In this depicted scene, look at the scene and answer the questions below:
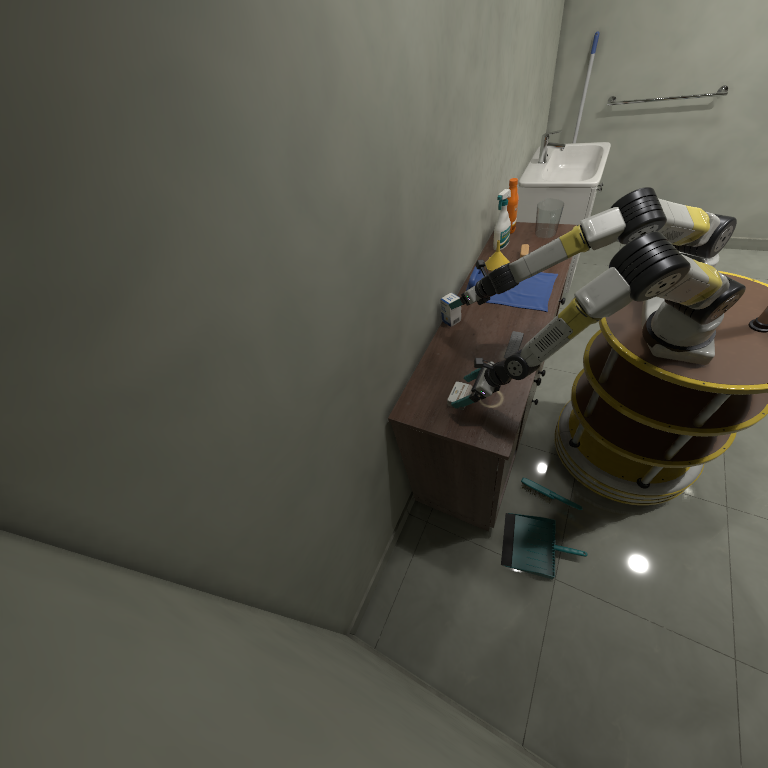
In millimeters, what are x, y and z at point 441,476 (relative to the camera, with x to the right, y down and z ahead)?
(237, 381, 1422)

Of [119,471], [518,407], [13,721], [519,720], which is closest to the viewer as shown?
[13,721]

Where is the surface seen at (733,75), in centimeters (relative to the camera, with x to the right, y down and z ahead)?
(202.2, -178.5, 200.0)

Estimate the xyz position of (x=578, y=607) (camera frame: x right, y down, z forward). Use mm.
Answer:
(800, 919, 1422)

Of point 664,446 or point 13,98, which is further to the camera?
point 664,446

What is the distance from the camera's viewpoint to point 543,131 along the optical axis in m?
2.489

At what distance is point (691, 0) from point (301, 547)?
10.820ft

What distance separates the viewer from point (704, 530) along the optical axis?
1.508 metres

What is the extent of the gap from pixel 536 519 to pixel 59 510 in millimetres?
1742

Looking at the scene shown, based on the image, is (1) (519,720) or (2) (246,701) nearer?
(2) (246,701)

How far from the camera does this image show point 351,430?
40.97 inches

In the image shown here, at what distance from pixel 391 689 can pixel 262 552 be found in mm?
470

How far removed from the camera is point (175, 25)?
0.408 meters

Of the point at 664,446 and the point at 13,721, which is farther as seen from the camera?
the point at 664,446

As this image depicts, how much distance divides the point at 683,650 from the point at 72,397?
197.8 cm

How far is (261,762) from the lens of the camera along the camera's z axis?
0.251 metres

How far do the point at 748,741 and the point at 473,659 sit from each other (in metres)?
0.868

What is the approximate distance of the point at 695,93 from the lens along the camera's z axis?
2.115 meters

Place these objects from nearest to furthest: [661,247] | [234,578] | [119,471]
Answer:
[119,471] → [661,247] → [234,578]

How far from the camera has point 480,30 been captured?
3.761ft

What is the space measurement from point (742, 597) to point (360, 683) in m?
1.595

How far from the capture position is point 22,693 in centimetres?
18.6

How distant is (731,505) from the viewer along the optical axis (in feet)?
5.079
